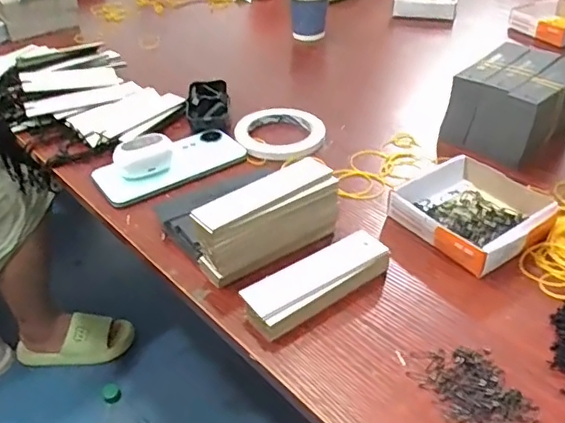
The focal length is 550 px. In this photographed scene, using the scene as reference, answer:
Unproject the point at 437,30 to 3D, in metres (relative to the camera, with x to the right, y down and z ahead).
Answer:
(0.273, -0.320, 0.992)

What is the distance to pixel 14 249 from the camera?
99.6 centimetres

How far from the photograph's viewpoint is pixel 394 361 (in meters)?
0.399

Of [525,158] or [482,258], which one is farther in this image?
[525,158]

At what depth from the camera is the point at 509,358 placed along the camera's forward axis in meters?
0.399

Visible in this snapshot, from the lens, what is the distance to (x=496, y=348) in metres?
0.408

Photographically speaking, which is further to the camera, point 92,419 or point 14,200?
point 92,419

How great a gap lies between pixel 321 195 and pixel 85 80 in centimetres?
43.2

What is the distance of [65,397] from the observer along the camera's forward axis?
48.30 inches

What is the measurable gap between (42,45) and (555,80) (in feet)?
2.516

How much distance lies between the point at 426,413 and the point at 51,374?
1.143 m

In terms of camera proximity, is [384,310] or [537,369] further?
[384,310]

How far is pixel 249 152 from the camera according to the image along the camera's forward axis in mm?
622

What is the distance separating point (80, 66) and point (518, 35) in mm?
698

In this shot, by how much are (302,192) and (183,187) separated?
16.4cm

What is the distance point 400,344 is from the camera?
41.1cm

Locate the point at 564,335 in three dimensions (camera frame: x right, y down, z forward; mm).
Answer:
(201, 89, 407)

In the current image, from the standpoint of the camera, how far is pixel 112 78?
760mm

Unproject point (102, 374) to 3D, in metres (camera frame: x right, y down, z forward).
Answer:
(-0.432, 0.392, 1.293)

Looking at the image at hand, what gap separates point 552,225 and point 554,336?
124mm

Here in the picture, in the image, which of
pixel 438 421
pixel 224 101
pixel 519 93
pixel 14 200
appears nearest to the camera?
pixel 438 421

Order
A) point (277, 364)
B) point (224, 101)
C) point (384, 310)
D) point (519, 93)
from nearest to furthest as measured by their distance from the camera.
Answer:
point (277, 364)
point (384, 310)
point (519, 93)
point (224, 101)

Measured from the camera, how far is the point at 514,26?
913 mm
